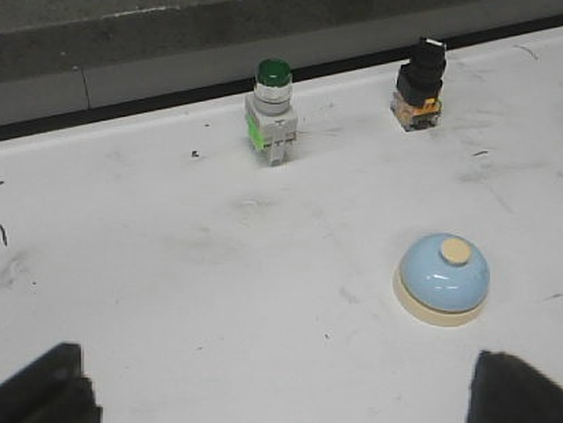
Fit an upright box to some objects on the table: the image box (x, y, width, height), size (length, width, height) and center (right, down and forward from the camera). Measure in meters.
1. blue round button: [398, 233, 92, 80]; [0.056, 0.040, 0.042]; [0.106, 0.046, 0.442] m

